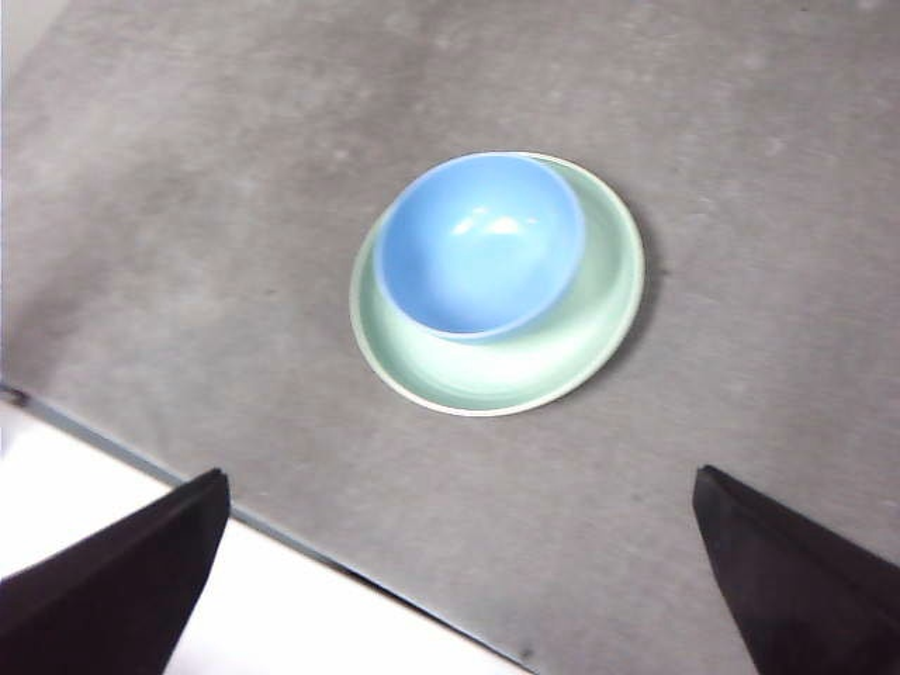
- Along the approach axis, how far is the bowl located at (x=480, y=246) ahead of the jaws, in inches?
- Approximately 13.8 inches
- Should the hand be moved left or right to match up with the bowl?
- Right
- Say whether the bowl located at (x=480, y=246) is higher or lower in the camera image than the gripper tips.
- Higher
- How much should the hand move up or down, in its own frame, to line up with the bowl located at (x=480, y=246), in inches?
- 1.4 inches down
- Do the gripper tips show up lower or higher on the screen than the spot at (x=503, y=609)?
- Higher
